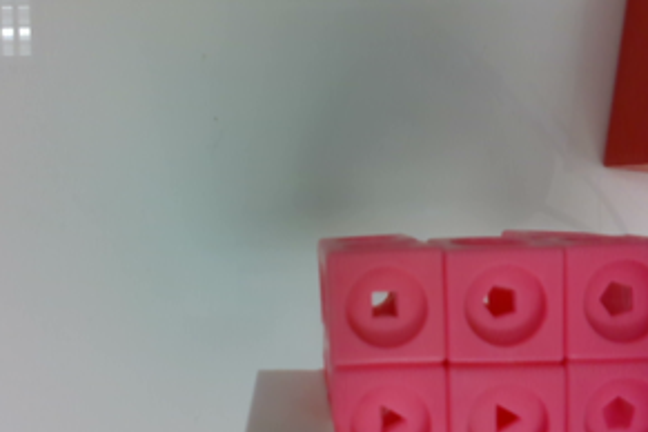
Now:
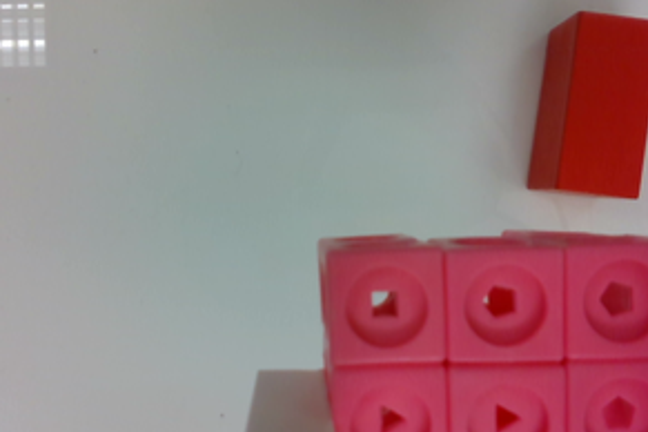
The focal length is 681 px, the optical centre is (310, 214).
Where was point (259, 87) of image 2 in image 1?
[246, 30]
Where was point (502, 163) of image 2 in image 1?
[570, 132]
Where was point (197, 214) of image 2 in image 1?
[163, 201]
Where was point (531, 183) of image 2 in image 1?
[609, 159]
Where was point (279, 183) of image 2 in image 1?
[273, 159]
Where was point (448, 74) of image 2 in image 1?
[500, 12]
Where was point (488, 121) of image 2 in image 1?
[553, 75]
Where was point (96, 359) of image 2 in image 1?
[29, 394]
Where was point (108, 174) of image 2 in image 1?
[42, 147]
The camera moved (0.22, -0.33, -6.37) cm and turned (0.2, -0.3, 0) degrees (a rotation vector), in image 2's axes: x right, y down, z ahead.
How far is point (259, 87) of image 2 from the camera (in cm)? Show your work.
In image 1: (246, 30)
Lens distortion: small
Without the rotation = (246, 30) rotated by (-0.2, 0.3, 0) degrees = (250, 33)
Shift in y = 33 − 87 = -54 px
Pixels from centre = 33 − 214 = -181 px
Depth = (focal length × move down − pixels from centre × move ahead) ÷ shift = (681 × (-0.33) − (-181) × (-6.37)) ÷ (-54) = (-224.73 − 1152.97) ÷ (-54) = -1377.7 ÷ (-54) = 25.5 cm
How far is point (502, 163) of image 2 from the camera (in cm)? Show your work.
In image 1: (570, 132)
Lens distortion: small
Without the rotation = (570, 132) rotated by (-0.2, 0.3, 0) degrees = (574, 134)
Shift in x = 574 − 502 = 72 px
Pixels from centre = 574 − 310 = 264 px
Depth = (focal length × move right − pixels from centre × move ahead) ÷ shift = (681 × 0.22 − 264 × (-6.37)) ÷ 72 = (149.82 − (-1681.68)) ÷ 72 = 1831.5 ÷ 72 = 25.4 cm
